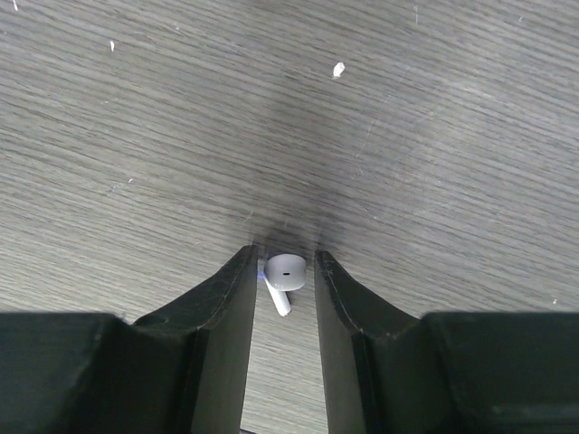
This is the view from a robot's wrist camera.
fingertips to the earbud at (282,272) = 0.6 centimeters
